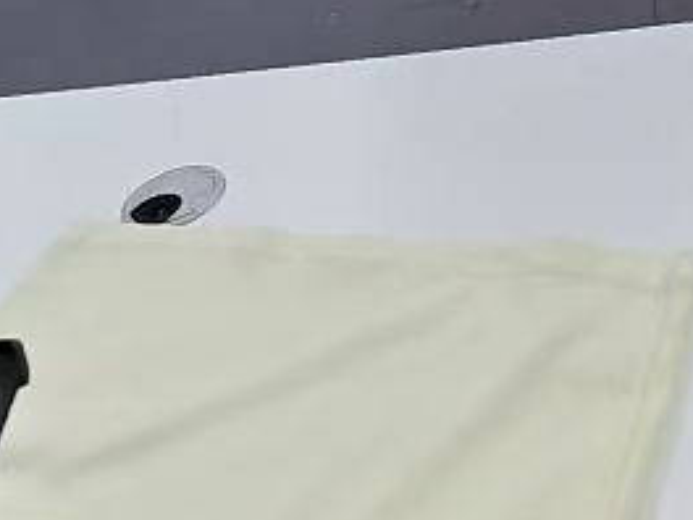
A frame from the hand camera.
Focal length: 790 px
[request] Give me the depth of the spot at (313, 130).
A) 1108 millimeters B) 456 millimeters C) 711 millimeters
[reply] B) 456 millimeters
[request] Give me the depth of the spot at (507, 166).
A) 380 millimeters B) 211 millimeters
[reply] A) 380 millimeters
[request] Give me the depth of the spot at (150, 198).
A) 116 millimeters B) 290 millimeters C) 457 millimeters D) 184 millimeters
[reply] C) 457 millimeters
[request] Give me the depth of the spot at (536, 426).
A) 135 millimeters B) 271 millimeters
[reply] B) 271 millimeters
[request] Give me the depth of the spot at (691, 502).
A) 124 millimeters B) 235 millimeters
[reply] B) 235 millimeters
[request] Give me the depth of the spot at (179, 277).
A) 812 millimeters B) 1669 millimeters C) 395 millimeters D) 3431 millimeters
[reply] C) 395 millimeters
